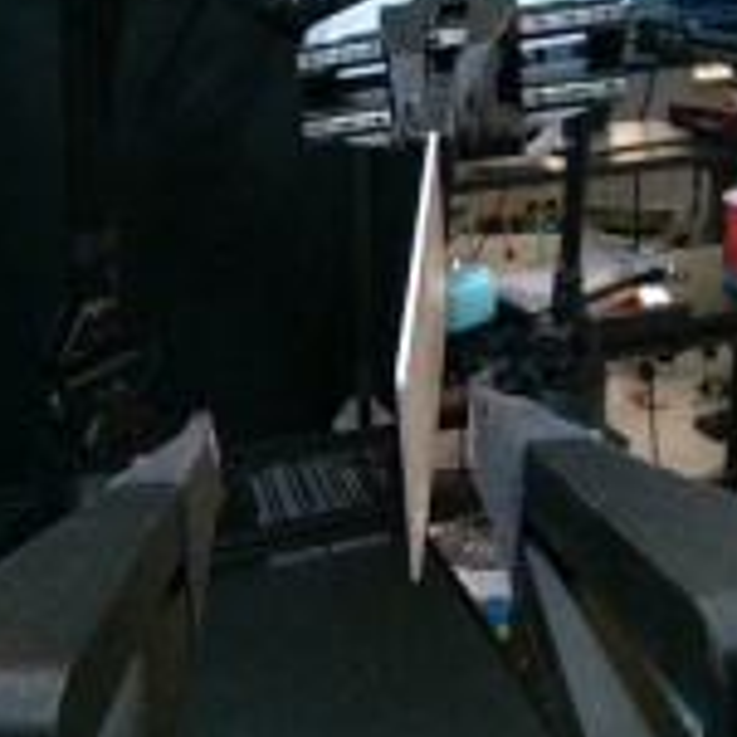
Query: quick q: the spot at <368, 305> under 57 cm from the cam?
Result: no
